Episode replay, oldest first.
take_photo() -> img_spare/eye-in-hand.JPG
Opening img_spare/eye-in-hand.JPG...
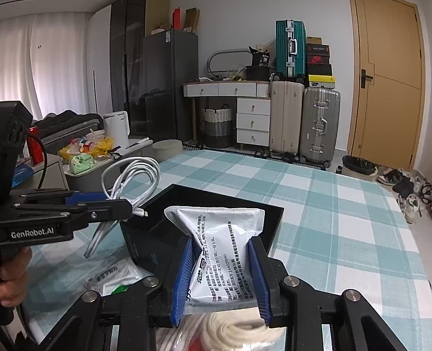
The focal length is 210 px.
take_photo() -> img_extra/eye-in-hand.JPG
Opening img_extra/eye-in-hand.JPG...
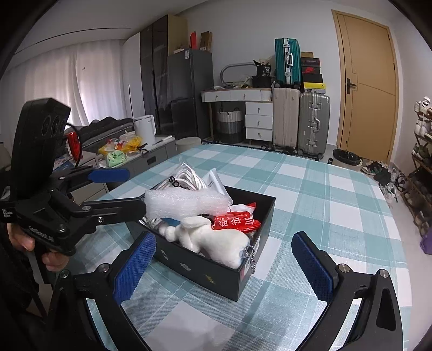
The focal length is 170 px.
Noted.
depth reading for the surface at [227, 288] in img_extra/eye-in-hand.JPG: 0.15 m
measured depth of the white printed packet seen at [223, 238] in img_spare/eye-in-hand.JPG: 0.10 m
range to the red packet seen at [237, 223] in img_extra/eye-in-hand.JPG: 0.17 m
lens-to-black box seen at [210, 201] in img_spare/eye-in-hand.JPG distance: 0.33 m
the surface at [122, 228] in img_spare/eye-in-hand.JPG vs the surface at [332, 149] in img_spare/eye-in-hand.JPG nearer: The surface at [122, 228] in img_spare/eye-in-hand.JPG
